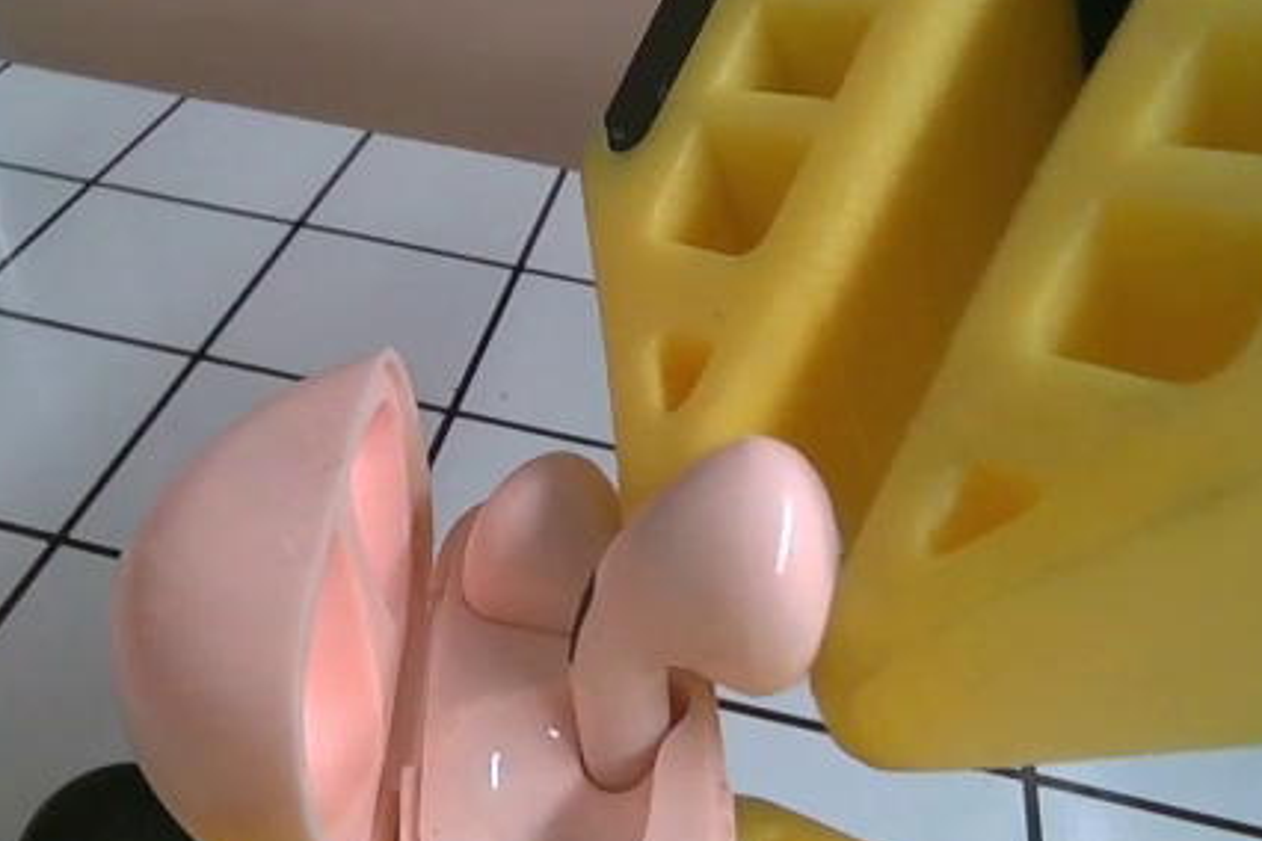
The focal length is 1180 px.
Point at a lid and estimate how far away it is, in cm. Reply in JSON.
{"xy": [276, 570], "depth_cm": 6.8}
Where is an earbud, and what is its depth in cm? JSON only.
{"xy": [718, 581], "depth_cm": 6.6}
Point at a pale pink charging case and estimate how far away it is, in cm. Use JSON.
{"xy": [330, 715], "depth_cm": 6.9}
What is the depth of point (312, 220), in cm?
52.0
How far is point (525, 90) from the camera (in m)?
0.618
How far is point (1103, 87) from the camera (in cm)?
7.0
